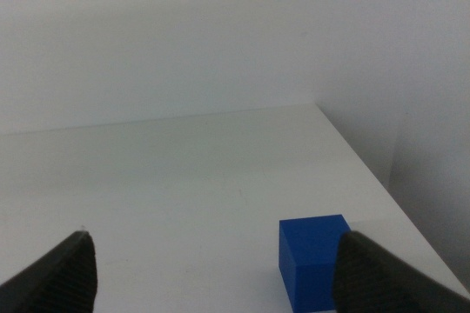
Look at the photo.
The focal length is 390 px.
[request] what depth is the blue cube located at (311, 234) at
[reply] ~289 millimeters
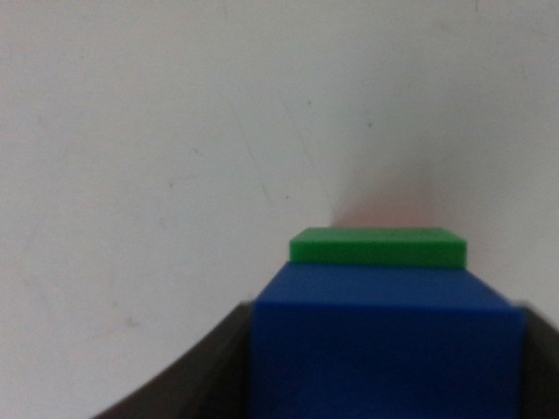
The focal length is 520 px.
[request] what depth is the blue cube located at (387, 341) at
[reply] ~94 millimeters
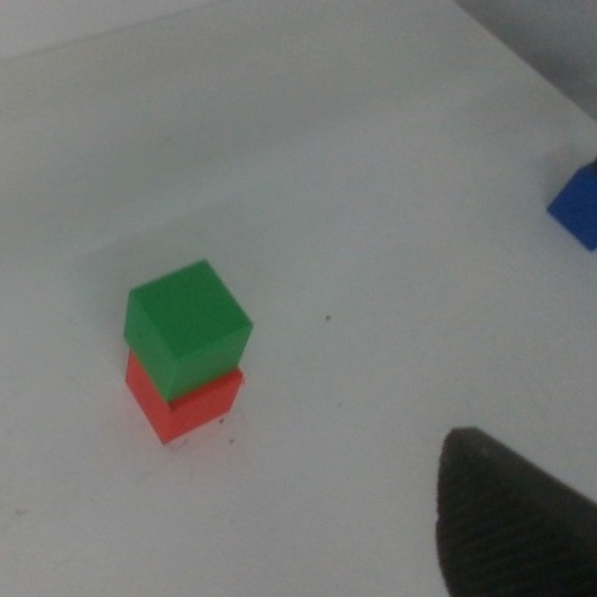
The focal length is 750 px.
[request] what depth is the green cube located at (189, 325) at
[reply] ~391 millimeters
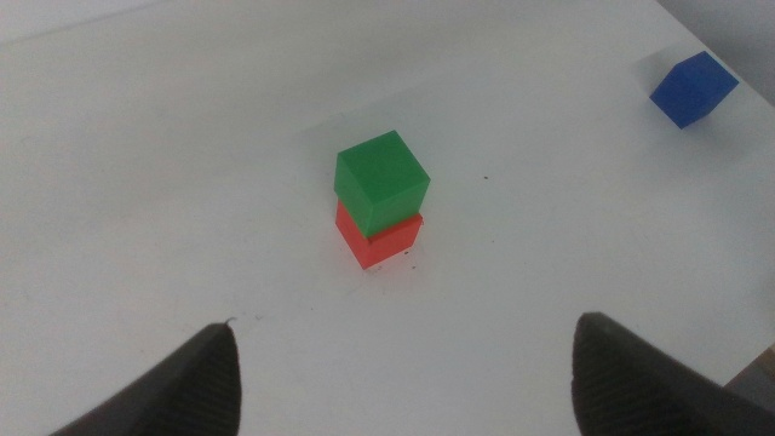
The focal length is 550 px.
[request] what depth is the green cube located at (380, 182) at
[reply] ~380 millimeters
